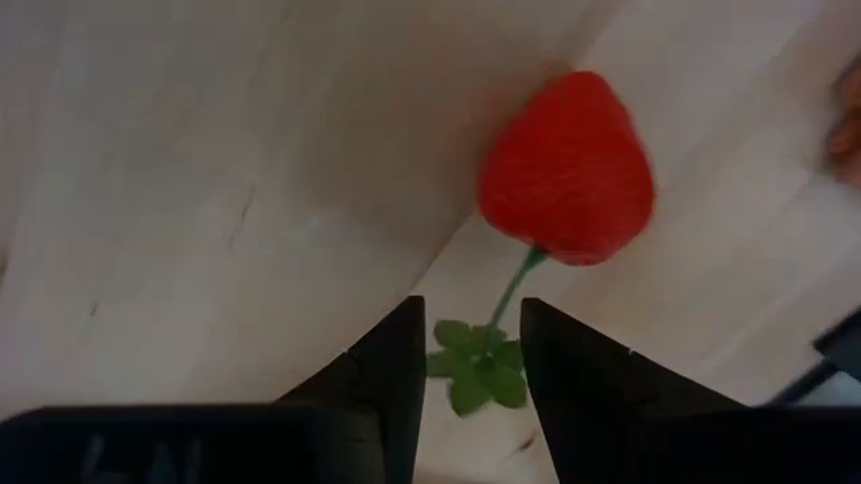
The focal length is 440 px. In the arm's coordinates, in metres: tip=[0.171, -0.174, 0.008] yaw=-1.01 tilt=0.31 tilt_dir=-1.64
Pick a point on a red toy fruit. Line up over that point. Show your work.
Red toy fruit: at (568, 168)
Where the gripper would land: (450, 276)
Offset right in the picture ≈ 0.014 m
Offset up in the picture ≈ 0.043 m
Picture right, in the arm's axes = (cos(yaw), sin(yaw)) = (cos(-1.01), sin(-1.01)) = (0.532, -0.847)
Picture up, in the arm's axes = (-sin(yaw), cos(yaw)) = (0.847, 0.532)
Move = offset right × picture right + offset up × picture up = 0.014 × (0.532, -0.847) + 0.043 × (0.847, 0.532) = (0.044, 0.011) m
Goal = tip + move = (0.171, -0.174) + (0.044, 0.011) = (0.215, -0.163) m
Length of the move = √(0.044² + 0.011²) = 0.045 m
Lined up before the move (within 0.02 m)? 0.045 ≥ 0.02, so no
